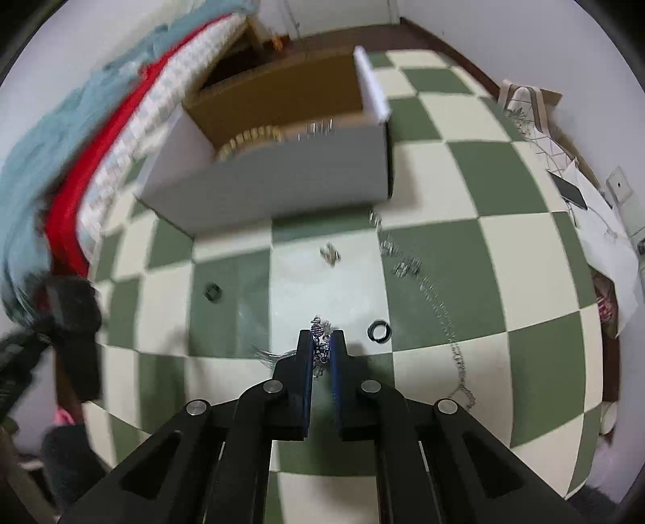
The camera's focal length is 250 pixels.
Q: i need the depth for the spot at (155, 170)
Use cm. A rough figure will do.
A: It's roughly 16 cm from the lens.
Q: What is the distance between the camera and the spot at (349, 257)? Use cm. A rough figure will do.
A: The depth is 17 cm.
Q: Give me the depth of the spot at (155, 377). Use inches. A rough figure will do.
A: Approximately 7 in.
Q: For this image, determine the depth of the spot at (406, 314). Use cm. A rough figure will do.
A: It's roughly 14 cm from the lens.
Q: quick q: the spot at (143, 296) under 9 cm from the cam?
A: No.
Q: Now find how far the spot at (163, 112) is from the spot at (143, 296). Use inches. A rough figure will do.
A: My estimate is 22 in.
